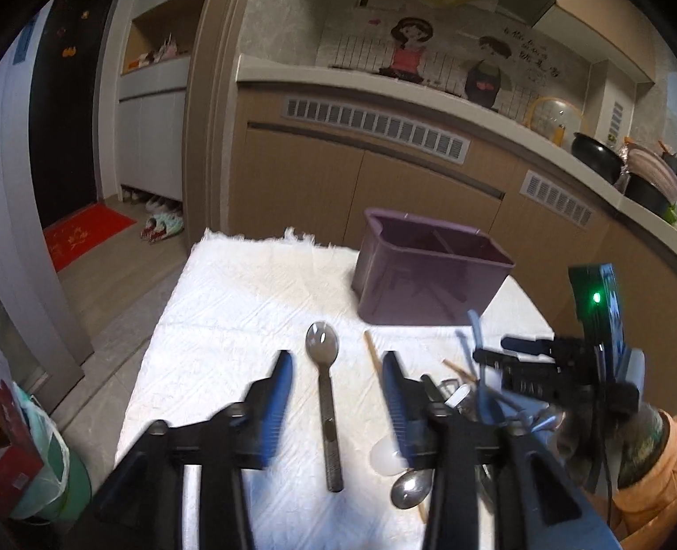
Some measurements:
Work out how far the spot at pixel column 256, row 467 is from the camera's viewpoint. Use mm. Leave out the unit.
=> 61
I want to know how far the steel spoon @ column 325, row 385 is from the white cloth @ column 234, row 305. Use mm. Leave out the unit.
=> 136
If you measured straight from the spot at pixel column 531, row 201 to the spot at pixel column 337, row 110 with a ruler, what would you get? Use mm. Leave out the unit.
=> 650
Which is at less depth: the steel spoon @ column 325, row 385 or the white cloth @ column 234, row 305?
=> steel spoon
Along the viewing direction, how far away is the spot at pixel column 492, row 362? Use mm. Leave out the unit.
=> 220
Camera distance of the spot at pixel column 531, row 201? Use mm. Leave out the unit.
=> 648
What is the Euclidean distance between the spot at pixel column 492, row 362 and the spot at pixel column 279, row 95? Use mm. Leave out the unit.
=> 933
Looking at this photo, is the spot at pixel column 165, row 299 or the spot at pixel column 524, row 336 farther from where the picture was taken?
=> spot at pixel column 165, row 299
